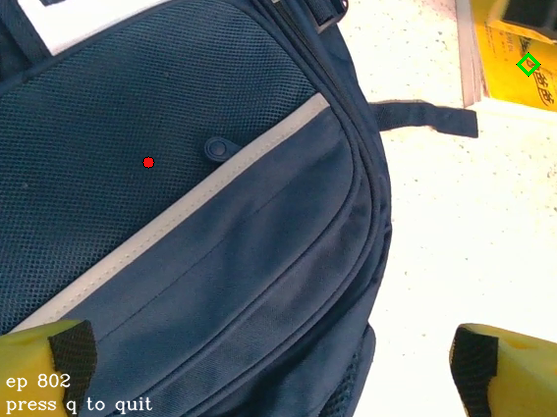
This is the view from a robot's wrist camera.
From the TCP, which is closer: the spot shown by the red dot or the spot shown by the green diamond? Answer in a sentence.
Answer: Of the spot shown by the red dot and the spot shown by the green diamond, the one closer to the gripper's fingertips is the spot shown by the red dot.
